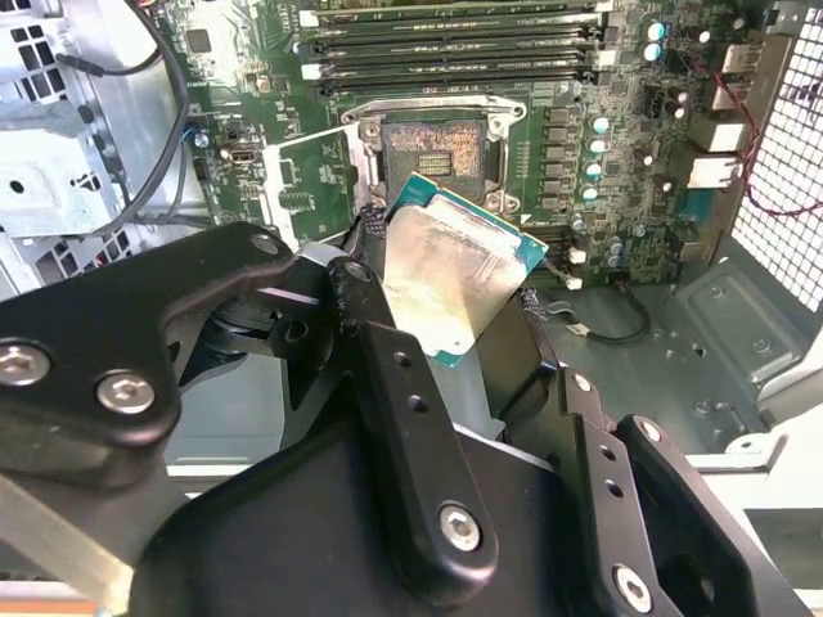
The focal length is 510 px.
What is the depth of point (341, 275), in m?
0.112
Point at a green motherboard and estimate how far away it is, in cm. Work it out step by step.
Position in the image: (544, 109)
Opposite edges: (194, 142), (687, 142)
Span in pixels = 687 - 194 = 493 px
Physical span: about 28.2 cm
Distance = focal length * physical span / span in pixels = 510 * 28.2 / 493 = 29.2 cm
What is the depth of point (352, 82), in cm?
27.3
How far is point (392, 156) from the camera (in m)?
0.292
